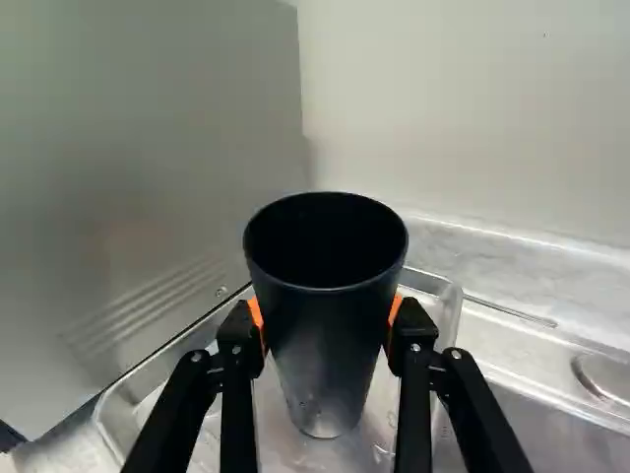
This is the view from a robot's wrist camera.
Input: Which one is deeper in the image, the dark cup at 330,365 or the wall at 473,117?
Output: wall
Input: Estimate the distance from the camera to point 374,196. Use centimeters. Leave out the unit.
Output: 36.8
Input: Point 171,158: how much farther than point 359,208 (centimeters)? Leave out the unit.
Output: 3.3
Input: which of point 96,265 and point 274,69 does the camera see from farther away
Output: point 274,69
